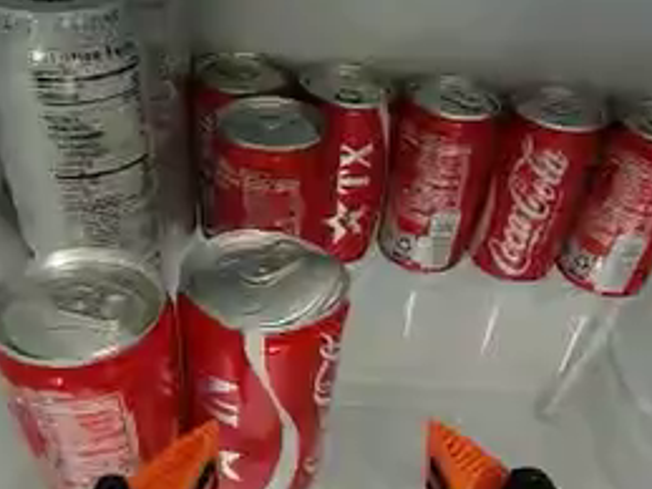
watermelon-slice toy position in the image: No watermelon-slice toy visible
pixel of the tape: Tape not visible
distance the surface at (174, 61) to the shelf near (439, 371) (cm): 29.0
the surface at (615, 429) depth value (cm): 41.7
